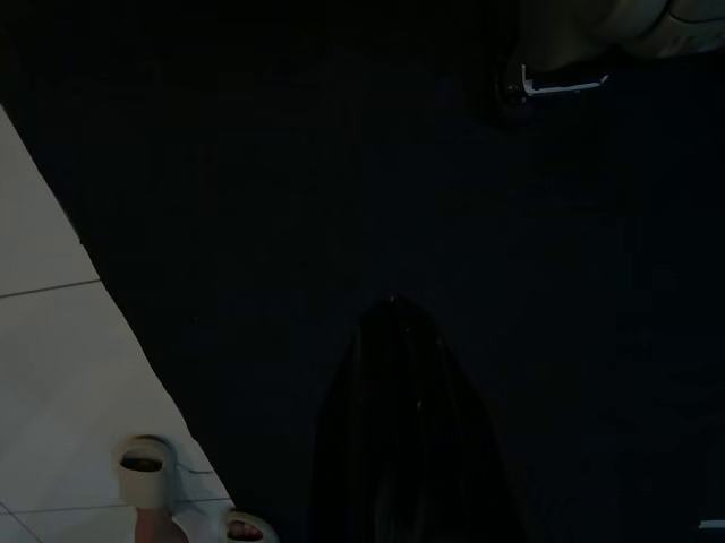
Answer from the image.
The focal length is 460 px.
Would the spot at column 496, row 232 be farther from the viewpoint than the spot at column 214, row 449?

No

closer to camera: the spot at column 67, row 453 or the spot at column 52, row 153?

The spot at column 52, row 153

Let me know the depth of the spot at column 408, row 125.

Roughly 52.2 cm

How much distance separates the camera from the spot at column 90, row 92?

Roughly 52.3 cm

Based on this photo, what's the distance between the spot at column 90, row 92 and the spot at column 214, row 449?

Roughly 60.3 cm

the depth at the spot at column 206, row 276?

Roughly 63.3 cm

